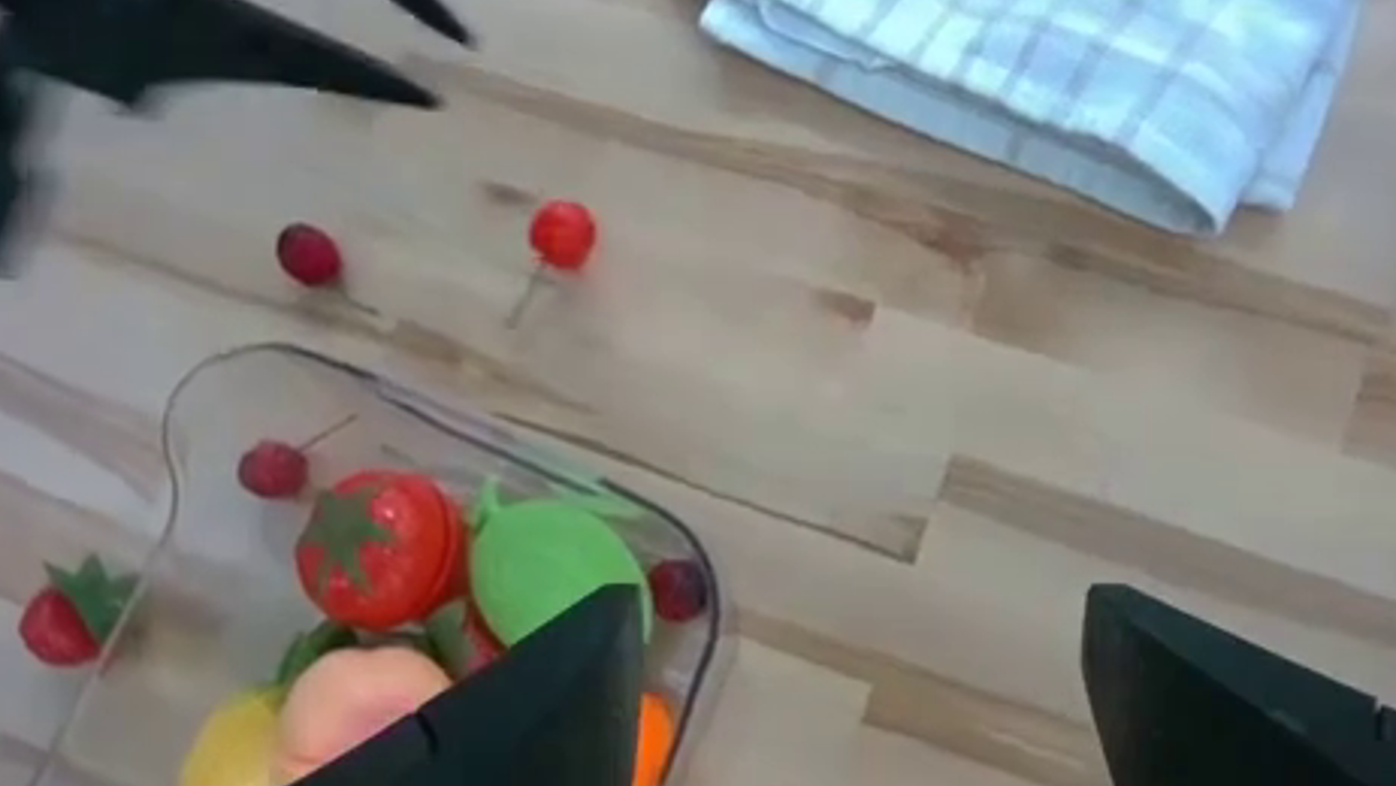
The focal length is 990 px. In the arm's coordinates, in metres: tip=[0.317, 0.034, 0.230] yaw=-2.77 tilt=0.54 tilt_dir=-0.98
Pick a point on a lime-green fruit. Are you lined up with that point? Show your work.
Lime-green fruit: at (548, 551)
Spot straight below the gripper: (915, 627)
Offset right in the image ≈ -0.117 m
Offset up in the image ≈ 0.023 m
Image right, in the arm's axes = (cos(yaw), sin(yaw)) = (cos(-2.77), sin(-2.77)) = (-0.932, -0.363)
Image up, in the arm's axes = (-sin(yaw), cos(yaw)) = (0.363, -0.932)
Move = offset right × image right + offset up × image up = -0.117 × (-0.932, -0.363) + 0.023 × (0.363, -0.932) = (0.117, 0.021) m
Target = tip + move = (0.317, 0.034) + (0.117, 0.021) = (0.434, 0.055) m
Length of the move = √(0.117² + 0.021²) = 0.119 m
Lined up (within 0.02 m)? 0.119 ≥ 0.02, so no
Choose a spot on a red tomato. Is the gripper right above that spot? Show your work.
Red tomato: at (382, 539)
Spot straight below the gripper: (915, 627)
Offset right in the image ≈ -0.169 m
Offset up in the image ≈ 0.026 m
Image right, in the arm's axes = (cos(yaw), sin(yaw)) = (cos(-2.77), sin(-2.77)) = (-0.932, -0.363)
Image up, in the arm's axes = (-sin(yaw), cos(yaw)) = (0.363, -0.932)
Move = offset right × image right + offset up × image up = -0.169 × (-0.932, -0.363) + 0.026 × (0.363, -0.932) = (0.167, 0.037) m
Target = tip + move = (0.317, 0.034) + (0.167, 0.037) = (0.484, 0.071) m
Length of the move = √(0.167² + 0.037²) = 0.171 m
Lined up (within 0.02 m)? 0.171 ≥ 0.02, so no
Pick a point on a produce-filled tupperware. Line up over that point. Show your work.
Produce-filled tupperware: at (219, 615)
Spot straight below the gripper: (915, 627)
Offset right in the image ≈ -0.262 m
Offset up in the image ≈ 0.003 m
Image right, in the arm's axes = (cos(yaw), sin(yaw)) = (cos(-2.77), sin(-2.77)) = (-0.932, -0.363)
Image up, in the arm's axes = (-sin(yaw), cos(yaw)) = (0.363, -0.932)
Move = offset right × image right + offset up × image up = -0.262 × (-0.932, -0.363) + 0.003 × (0.363, -0.932) = (0.245, 0.092) m
Target = tip + move = (0.317, 0.034) + (0.245, 0.092) = (0.562, 0.126) m
Length of the move = √(0.245² + 0.092²) = 0.262 m
Lined up before the move (within 0.02 m)? 0.262 ≥ 0.02, so no
